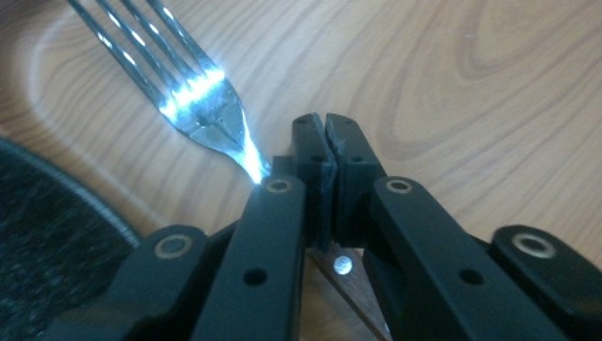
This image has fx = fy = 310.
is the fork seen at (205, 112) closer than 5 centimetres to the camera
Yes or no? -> No
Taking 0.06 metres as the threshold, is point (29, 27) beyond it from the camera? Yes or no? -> Yes
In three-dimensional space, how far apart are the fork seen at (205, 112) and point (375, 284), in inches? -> 3.0 inches
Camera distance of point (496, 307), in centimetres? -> 4.7 centimetres
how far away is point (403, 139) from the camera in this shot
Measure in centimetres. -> 11.5 centimetres
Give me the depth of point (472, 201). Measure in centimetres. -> 11.9 centimetres
